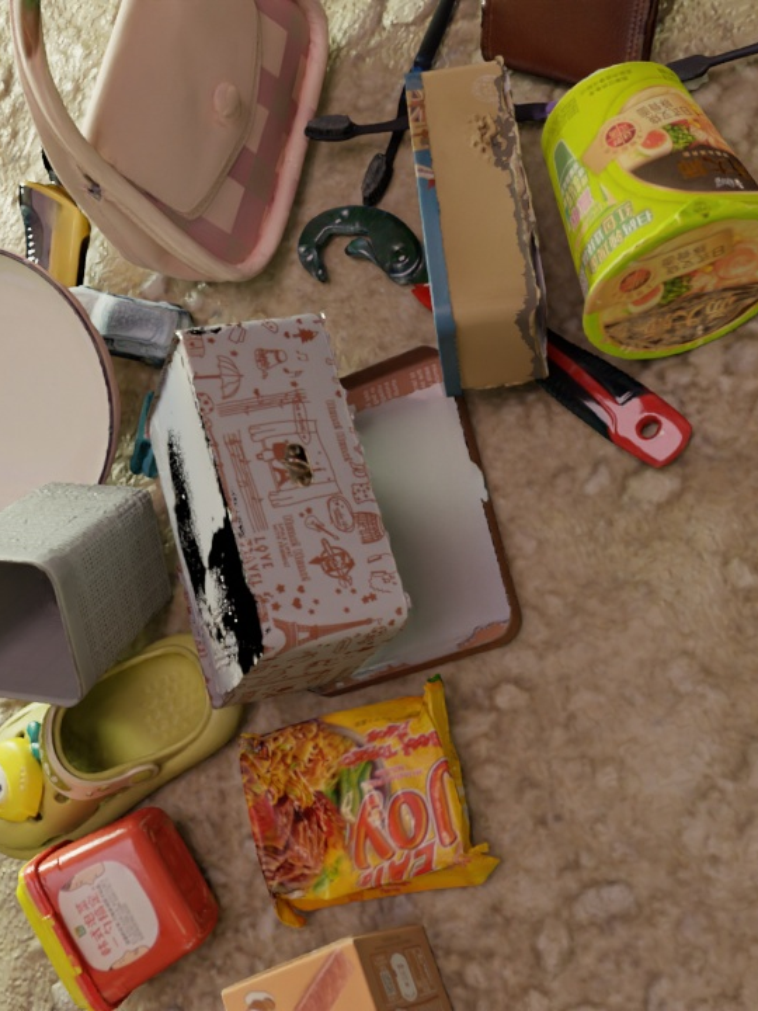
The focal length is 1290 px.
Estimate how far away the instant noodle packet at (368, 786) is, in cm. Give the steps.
Edges: (251, 836), (463, 773)
Actual span ≈ 11.7 cm
Apparent span = √((463 − 251)² + (836 − 773)²) = 221 px
Depth = focal length × actual span ÷ apparent span = 1290 × 11.7 ÷ 221 = 68.3 cm
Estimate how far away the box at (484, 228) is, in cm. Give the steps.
Edges: (456, 67), (501, 386)
Actual span ≈ 17.3 cm
Apparent span = √((501 − 456)² + (386 − 67)²) = 322 px
Depth = focal length × actual span ÷ apparent span = 1290 × 17.3 ÷ 322 = 69.3 cm
